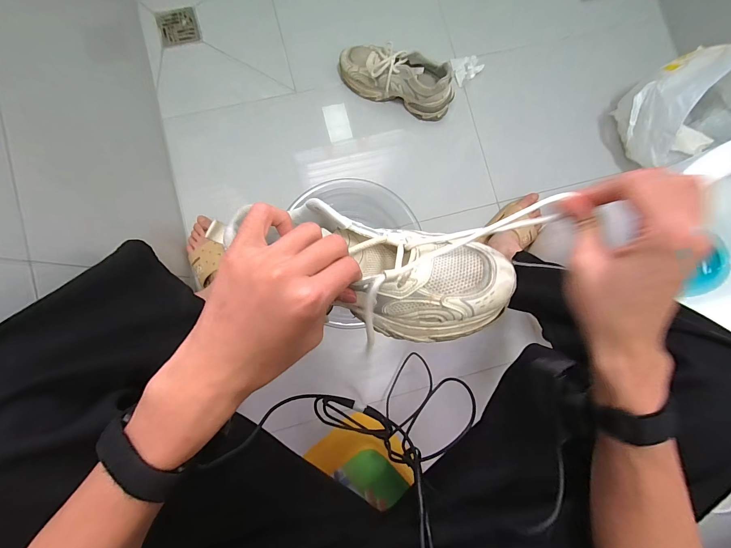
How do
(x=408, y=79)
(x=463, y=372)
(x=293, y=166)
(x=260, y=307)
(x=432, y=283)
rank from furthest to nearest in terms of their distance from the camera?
(x=293, y=166) > (x=463, y=372) > (x=408, y=79) > (x=432, y=283) > (x=260, y=307)

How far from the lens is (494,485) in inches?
13.63

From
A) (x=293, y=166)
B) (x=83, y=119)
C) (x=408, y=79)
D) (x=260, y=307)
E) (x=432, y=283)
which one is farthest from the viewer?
(x=293, y=166)

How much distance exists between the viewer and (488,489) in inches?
13.68

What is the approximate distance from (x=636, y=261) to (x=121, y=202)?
32.60 inches

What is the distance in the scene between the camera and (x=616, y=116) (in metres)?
0.846

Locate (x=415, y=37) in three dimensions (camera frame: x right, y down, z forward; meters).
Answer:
(0.142, -0.674, 0.879)

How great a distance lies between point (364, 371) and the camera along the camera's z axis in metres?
0.763

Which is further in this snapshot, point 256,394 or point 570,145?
point 570,145

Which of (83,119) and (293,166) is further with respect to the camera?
(293,166)

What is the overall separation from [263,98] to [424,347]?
76.4 centimetres

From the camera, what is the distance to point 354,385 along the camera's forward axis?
2.480ft

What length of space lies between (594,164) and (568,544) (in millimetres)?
958

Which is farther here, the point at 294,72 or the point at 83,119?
the point at 294,72

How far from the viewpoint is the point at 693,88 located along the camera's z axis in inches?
25.59

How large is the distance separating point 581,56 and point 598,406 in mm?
1114

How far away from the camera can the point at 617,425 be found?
9.45 inches

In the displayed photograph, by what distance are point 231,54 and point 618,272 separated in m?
0.988

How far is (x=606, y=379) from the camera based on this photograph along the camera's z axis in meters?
0.238

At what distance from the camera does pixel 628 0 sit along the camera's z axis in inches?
33.59

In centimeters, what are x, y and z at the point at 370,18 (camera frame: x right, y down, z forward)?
(1.4, -73.2, 88.6)

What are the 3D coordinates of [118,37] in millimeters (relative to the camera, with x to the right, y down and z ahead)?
(-585, -559, 730)

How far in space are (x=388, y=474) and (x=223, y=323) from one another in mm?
464
